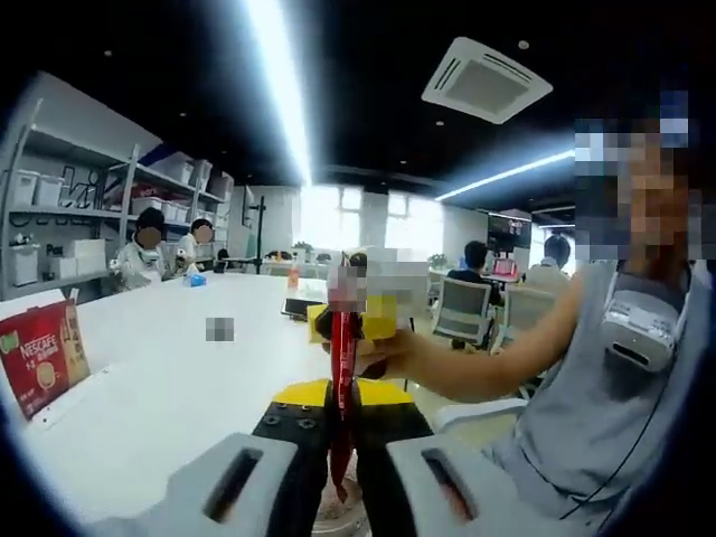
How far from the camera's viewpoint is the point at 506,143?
2.340m

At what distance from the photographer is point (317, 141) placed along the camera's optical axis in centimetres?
342.6

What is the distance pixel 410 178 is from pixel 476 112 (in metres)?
3.135

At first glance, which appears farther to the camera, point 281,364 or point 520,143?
point 520,143

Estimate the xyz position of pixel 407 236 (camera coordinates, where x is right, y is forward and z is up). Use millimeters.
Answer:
(1370, 5441, 809)

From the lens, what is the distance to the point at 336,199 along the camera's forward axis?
17.782 ft

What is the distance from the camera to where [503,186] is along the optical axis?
390.1 centimetres

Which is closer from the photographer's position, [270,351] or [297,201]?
[270,351]

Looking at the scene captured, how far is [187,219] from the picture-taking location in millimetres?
2925

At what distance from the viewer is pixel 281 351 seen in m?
0.586

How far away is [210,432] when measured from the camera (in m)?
0.248

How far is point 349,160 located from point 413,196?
6.470 ft

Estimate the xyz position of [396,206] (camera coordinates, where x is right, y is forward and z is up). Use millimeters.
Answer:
(1119, 5444, 1544)

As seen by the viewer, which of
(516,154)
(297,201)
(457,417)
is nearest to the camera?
(457,417)

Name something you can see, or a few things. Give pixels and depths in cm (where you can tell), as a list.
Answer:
- clear cup [336,517]
- slim red coffee pouch [342,380]: 10.8 cm
- white table [168,392]: 30.0 cm
- red Nescafe box [39,358]

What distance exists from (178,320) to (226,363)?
14.16 inches

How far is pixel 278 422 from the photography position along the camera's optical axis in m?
0.066

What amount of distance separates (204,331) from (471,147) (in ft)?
12.083
